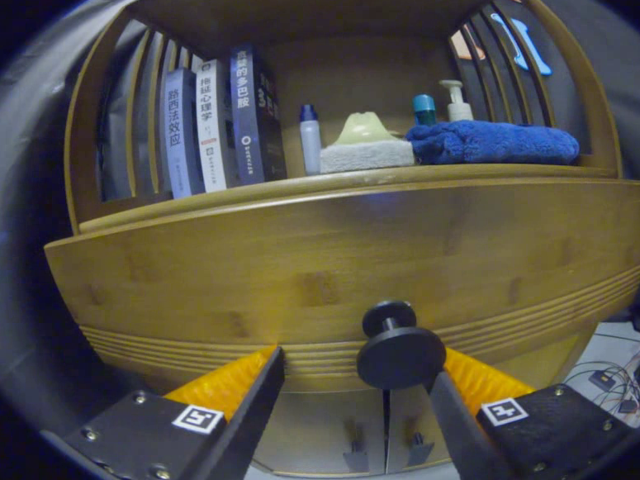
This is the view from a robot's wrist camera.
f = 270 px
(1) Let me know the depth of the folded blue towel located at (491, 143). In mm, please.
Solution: Approx. 185mm
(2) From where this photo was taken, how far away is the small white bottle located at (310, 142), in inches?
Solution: Approx. 15.1in
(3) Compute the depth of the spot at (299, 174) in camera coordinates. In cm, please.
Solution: Approx. 48.1cm
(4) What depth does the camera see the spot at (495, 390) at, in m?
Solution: Approx. 0.076m
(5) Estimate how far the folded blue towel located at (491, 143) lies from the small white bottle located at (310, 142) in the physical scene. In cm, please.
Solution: Approx. 26.7cm
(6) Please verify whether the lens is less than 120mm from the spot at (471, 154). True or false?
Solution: False
